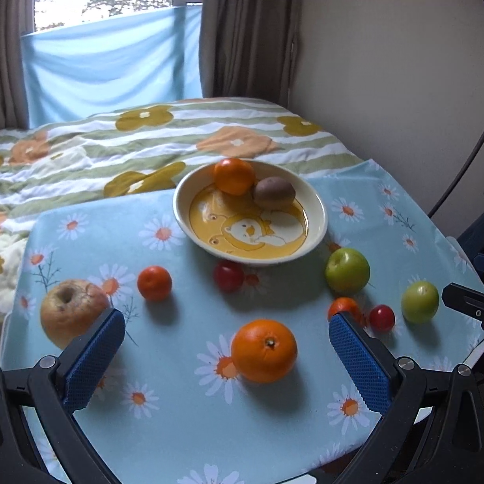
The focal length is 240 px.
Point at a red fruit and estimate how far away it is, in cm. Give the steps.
Pixel: (228, 276)
Opposite edges: (213, 272), (243, 282)
Size in the image = √((243 − 213)² + (282 − 272)²) = 32 px
True size ≈ 3.4 cm
Depth = focal length × true size ÷ size in the image = 240 × 3.4 ÷ 32 = 25.5 cm
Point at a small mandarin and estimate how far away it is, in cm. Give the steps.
Pixel: (154, 283)
Opposite edges: (154, 265), (154, 302)
Size in the image = 302 − 265 = 37 px
True size ≈ 3.7 cm
Depth = focal length × true size ÷ size in the image = 240 × 3.7 ÷ 37 = 24.0 cm
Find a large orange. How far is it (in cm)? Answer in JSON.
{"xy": [264, 350], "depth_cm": 17.7}
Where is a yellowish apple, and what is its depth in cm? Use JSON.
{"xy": [72, 312], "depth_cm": 16.3}
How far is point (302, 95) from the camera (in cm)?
122.3
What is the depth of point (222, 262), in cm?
25.5
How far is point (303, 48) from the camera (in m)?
1.035
